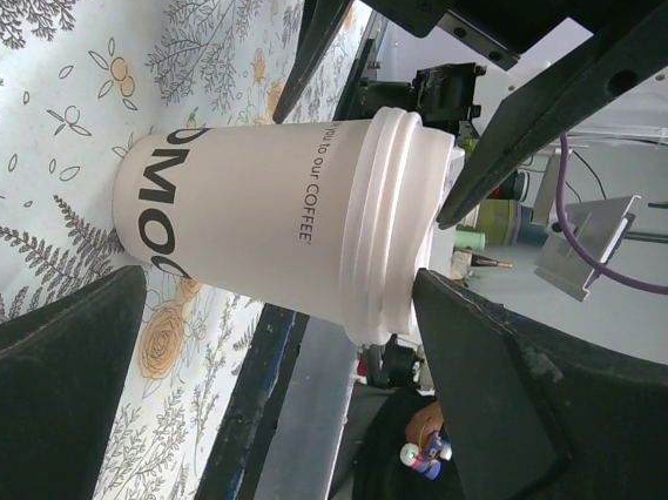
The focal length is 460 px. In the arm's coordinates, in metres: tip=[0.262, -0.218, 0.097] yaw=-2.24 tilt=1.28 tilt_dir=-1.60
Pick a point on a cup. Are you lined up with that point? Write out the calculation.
Cup: at (277, 215)
Spot straight below the gripper: (278, 278)
Error right in the picture ≈ 0.010 m
Error up in the picture ≈ 0.018 m
Picture right, in the arm's axes = (cos(yaw), sin(yaw)) = (cos(-2.24), sin(-2.24)) = (-0.620, -0.784)
Picture up, in the arm's axes = (-sin(yaw), cos(yaw)) = (0.784, -0.620)
Move = error right × picture right + error up × picture up = 0.010 × (-0.620, -0.784) + 0.018 × (0.784, -0.620) = (0.008, -0.019) m
Goal = tip + move = (0.262, -0.218) + (0.008, -0.019) = (0.270, -0.237) m
Length of the move = √(0.008² + (-0.019)²) = 0.021 m
Lined up (within 0.02 m)? 0.021 ≥ 0.02, so no
